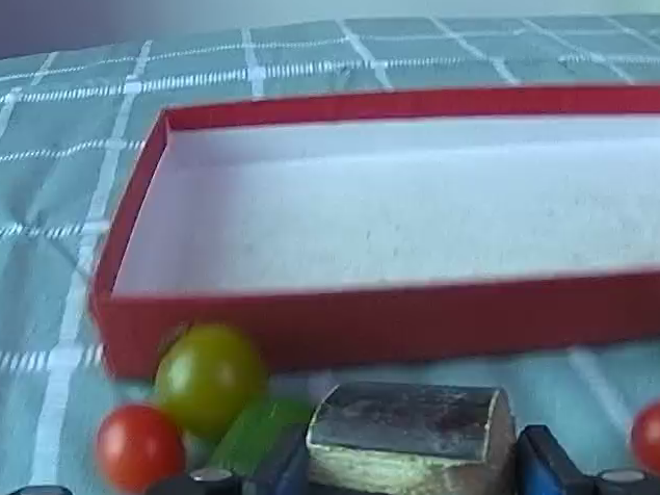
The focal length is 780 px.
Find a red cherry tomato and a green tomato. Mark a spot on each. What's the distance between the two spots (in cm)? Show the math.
Red cherry tomato: pixel (138, 446), depth ~ 19.4 cm
Green tomato: pixel (213, 375), depth ~ 21.1 cm
Difference in the image plane ~ 2.5 cm
Depth difference = 21.1 - 19.4 = 1.7 cm
Straight-line distance = sqrt(difference in the image plane**2 + depth difference**2) = sqrt(2.5**2 + 1.7**2) = 3.0 cm
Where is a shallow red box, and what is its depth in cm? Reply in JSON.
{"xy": [450, 220], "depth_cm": 34.7}
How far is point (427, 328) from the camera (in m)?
0.253
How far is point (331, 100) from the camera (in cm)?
40.3
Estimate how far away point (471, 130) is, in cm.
41.8
